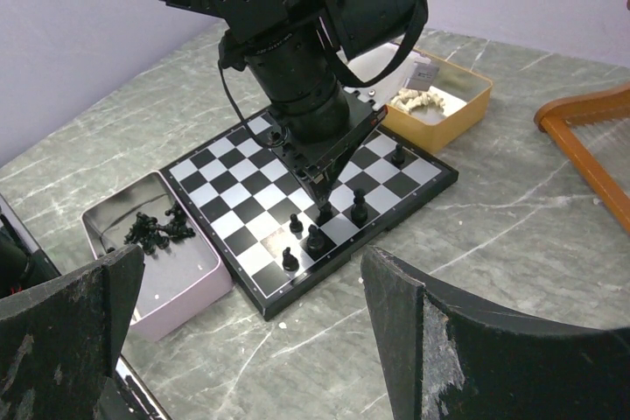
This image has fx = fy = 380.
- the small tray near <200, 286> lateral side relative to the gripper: left
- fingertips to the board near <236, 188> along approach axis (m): 0.26
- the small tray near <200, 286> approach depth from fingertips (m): 0.11
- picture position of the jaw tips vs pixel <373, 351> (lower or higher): higher
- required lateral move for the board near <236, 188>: left
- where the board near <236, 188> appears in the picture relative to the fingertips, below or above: above
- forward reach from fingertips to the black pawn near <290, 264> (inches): 5
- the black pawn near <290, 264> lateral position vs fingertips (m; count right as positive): 0.03
